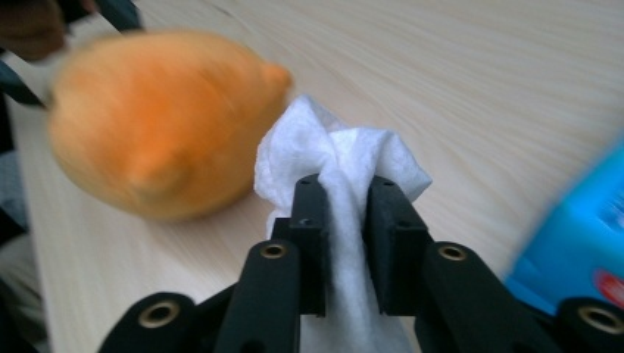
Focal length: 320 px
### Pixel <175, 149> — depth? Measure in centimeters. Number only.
14.6

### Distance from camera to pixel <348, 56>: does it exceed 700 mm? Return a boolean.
false

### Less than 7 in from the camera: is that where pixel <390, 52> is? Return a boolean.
false

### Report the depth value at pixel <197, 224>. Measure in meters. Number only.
0.209

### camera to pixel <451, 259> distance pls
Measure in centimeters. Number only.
6.4

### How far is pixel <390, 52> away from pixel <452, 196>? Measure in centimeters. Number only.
16.2

